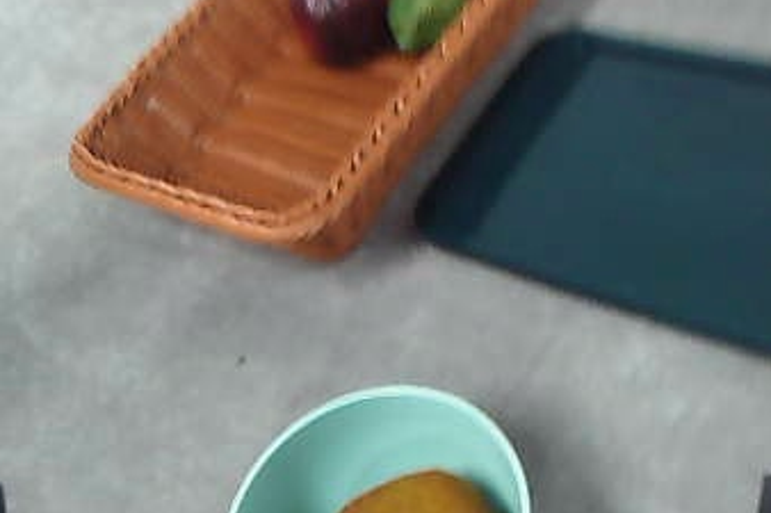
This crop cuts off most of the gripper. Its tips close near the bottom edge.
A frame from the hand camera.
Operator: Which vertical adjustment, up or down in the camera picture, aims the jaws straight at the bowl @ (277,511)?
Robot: Down
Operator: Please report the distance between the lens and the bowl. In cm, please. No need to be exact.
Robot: 41 cm
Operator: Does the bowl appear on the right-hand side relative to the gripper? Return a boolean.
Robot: False
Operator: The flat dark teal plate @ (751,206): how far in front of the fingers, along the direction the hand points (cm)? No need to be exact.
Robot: 34 cm
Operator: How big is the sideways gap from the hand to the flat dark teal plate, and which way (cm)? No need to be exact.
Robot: Right by 17 cm
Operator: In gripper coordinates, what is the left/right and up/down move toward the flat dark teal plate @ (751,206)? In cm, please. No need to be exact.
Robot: Right by 17 cm / down by 8 cm
